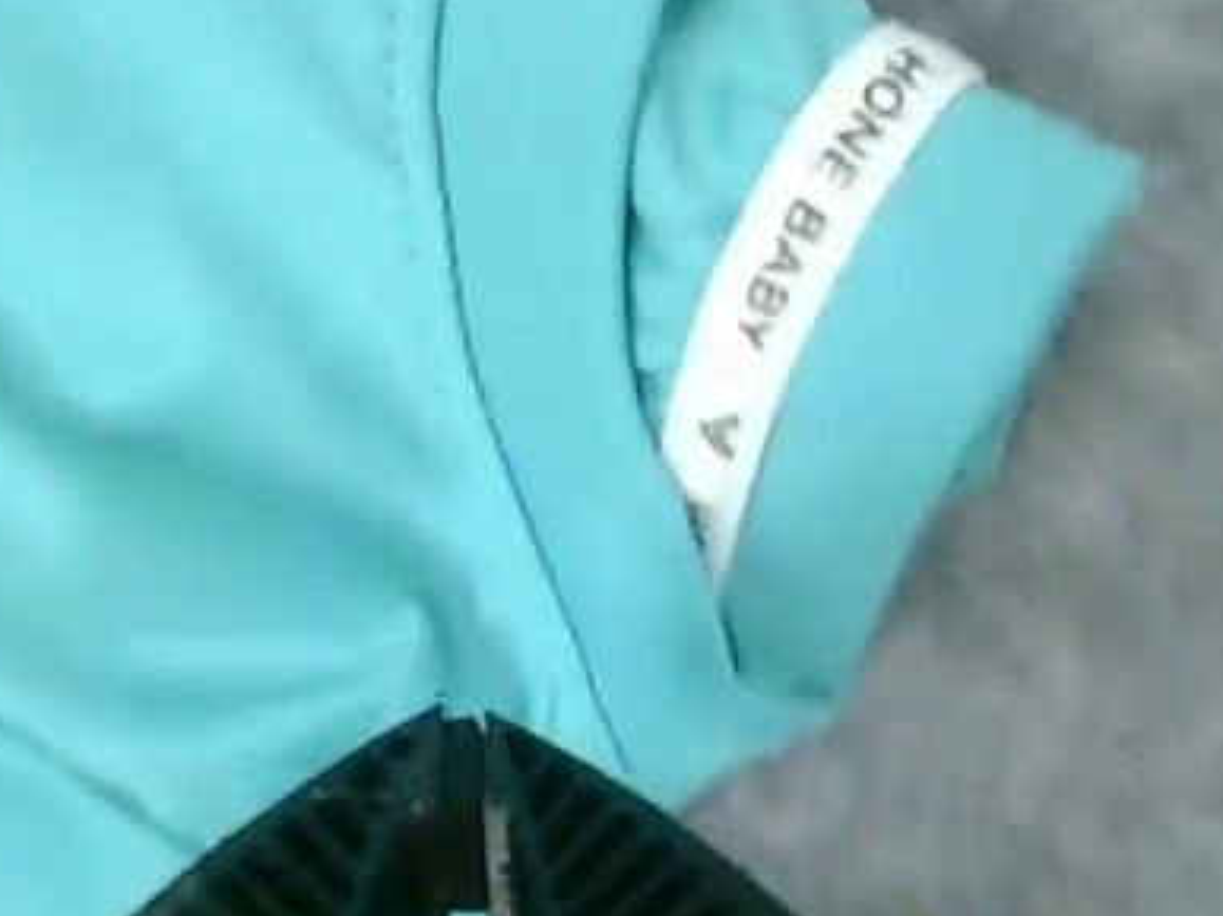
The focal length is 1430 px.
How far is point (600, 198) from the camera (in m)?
0.142
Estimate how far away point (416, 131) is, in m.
0.145
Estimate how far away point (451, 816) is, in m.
0.127
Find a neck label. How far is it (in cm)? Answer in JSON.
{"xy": [790, 242], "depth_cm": 13.5}
